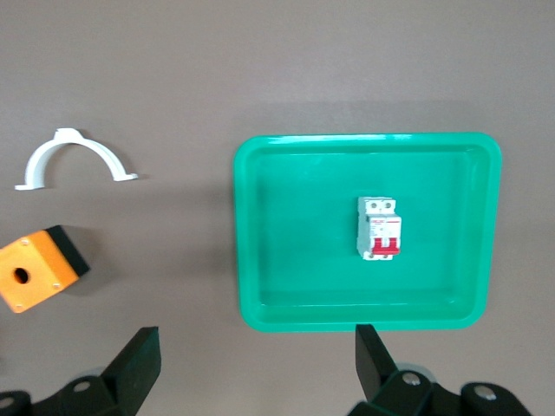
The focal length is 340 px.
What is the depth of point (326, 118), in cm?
42.9
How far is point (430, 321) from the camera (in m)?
0.459
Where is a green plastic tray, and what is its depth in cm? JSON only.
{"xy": [307, 281], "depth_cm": 47.2}
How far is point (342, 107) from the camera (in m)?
0.427
